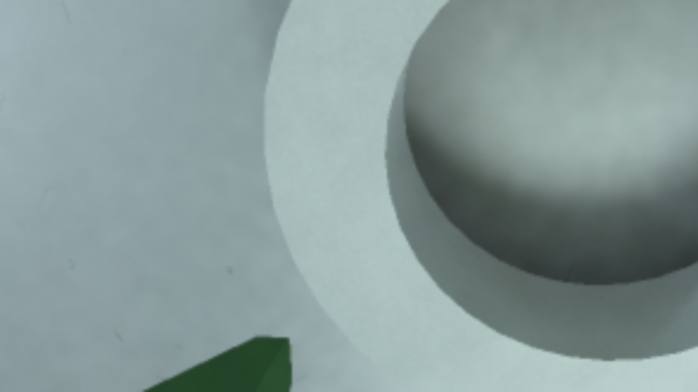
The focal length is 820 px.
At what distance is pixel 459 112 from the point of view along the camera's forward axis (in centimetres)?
15.2

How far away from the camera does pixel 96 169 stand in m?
0.171

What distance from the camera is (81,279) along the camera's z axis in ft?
0.602

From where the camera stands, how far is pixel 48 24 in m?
0.159

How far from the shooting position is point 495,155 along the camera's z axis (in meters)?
0.155
